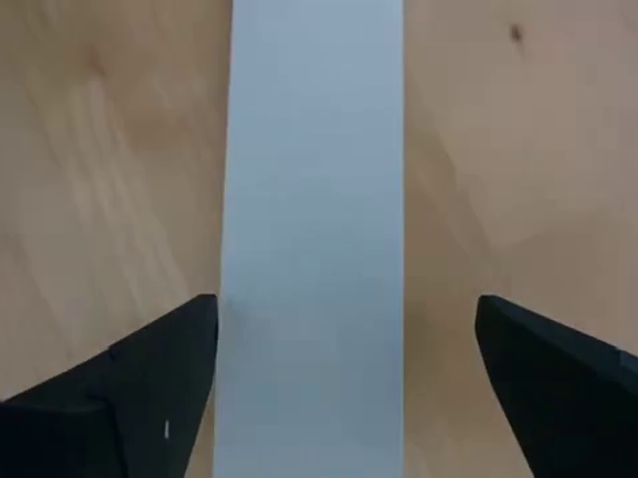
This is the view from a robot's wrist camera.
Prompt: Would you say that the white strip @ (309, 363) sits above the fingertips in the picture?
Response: No.

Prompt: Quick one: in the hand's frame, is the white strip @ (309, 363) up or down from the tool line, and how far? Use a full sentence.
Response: Looking through the wrist camera, the vertical separation between the gripper's forward line and the white strip @ (309, 363) is 0.023 m down.

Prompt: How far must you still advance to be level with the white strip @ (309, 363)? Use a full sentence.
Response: For the fingertips to be even with the white strip @ (309, 363), the arm must advance 0.011 m.

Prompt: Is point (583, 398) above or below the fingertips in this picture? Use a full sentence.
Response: In the picture, point (583, 398) is below the fingertips.

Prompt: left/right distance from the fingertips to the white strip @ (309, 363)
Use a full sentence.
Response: I need to move sideways to line up with the white strip @ (309, 363), and the move is 0.009 m to the left.

